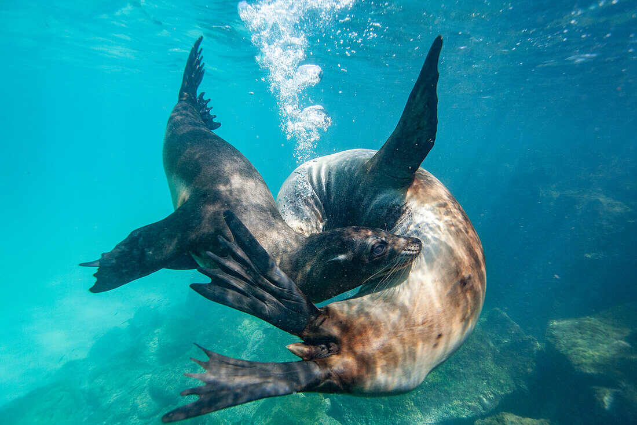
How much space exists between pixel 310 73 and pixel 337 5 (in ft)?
42.4

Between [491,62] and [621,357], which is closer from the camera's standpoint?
[621,357]

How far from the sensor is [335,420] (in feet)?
25.2

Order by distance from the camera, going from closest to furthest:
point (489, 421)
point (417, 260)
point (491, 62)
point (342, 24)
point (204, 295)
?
point (204, 295), point (417, 260), point (489, 421), point (342, 24), point (491, 62)

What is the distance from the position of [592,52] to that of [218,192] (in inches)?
940

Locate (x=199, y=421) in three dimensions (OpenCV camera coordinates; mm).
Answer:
(-3471, 6081, 8352)

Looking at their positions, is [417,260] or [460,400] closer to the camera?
[417,260]

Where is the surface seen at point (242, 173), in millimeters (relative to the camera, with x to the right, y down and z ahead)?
(-788, -402, 2963)

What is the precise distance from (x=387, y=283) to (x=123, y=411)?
12.9 meters

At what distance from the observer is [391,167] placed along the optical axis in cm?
231

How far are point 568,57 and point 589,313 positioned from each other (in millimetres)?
15194

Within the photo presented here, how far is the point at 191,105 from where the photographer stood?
15.2ft

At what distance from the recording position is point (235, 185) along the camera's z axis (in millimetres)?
2781

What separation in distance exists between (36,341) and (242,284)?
3047 centimetres

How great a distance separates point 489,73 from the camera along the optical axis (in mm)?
22578

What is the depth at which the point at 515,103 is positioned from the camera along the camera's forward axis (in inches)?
1197

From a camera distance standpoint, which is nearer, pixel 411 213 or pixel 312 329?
pixel 312 329

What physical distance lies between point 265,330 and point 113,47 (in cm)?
2596

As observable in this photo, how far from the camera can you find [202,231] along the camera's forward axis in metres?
2.36

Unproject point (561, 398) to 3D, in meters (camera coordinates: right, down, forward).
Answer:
(7.19, 5.48, 8.47)

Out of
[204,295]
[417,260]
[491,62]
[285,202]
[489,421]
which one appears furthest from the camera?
[491,62]

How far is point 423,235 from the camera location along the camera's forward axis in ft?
7.25

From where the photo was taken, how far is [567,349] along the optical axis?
9125mm
